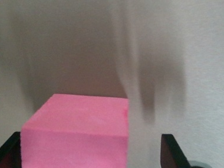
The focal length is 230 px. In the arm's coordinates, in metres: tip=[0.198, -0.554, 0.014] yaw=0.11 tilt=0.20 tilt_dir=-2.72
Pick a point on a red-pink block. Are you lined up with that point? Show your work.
Red-pink block: at (76, 151)
Spot straight below the gripper: (94, 145)
Offset right in the image ≈ 0.002 m
Offset up in the image ≈ 0.019 m (measured in the arm's xy plane; from this camera angle, the point appears below the landing spot)
Image right, in the arm's axes = (cos(yaw), sin(yaw)) = (cos(0.11), sin(0.11)) = (0.994, 0.110)
Image up, in the arm's axes = (-sin(yaw), cos(yaw)) = (-0.110, 0.994)
Move = offset right * image right + offset up * image up = 0.002 * (0.994, 0.110) + 0.019 * (-0.110, 0.994) = (0.000, 0.019) m
Target = tip + move = (0.198, -0.554) + (0.000, 0.019) = (0.198, -0.535) m
Distance to move = sqrt(0.000^2 + 0.019^2) = 0.019 m
Lined up (within 0.02 m)? 0.019 < 0.02, so yes
